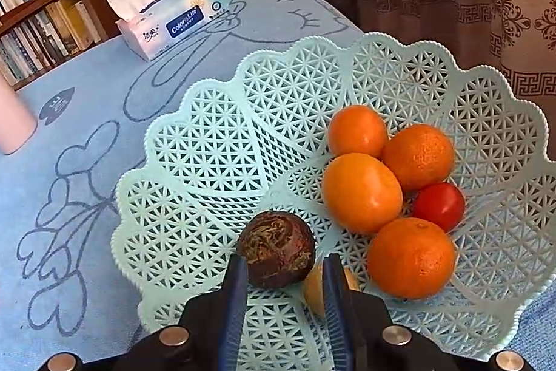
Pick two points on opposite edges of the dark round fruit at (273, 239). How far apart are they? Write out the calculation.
Actual size ≈ 3.8 cm
Opposite edges: (264, 212), (290, 285)
Size in the image = √((290 - 264)² + (285 - 212)²) = 77 px
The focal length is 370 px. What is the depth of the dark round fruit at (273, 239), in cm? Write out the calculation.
Distance from the camera = focal length · actual size / size in the image = 370 · 3.8 / 77 = 18.3 cm
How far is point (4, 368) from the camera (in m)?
0.180
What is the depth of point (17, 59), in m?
1.146
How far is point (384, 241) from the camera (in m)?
0.152
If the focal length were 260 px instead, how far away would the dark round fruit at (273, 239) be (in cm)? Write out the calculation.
Distance from the camera = focal length · actual size / size in the image = 260 · 3.8 / 77 = 12.8 cm
